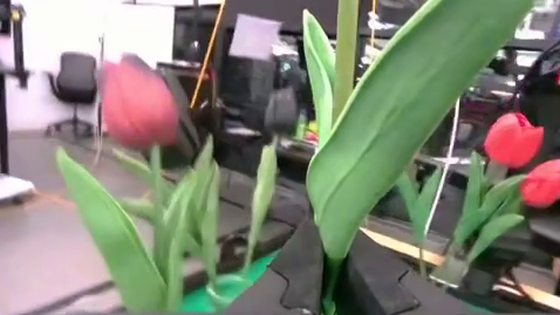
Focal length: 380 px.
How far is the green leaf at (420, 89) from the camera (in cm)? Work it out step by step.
Physical size ≈ 1.8 cm
Endpoints: (378, 57), (448, 111)
Size in the image = √((448 - 378)² + (111 - 57)²) = 88 px
Depth = focal length × physical size / size in the image = 380 × 1.8 / 88 = 7.8 cm
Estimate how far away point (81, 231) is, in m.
2.521
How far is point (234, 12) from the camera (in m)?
3.913
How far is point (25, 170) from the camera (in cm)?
344.1
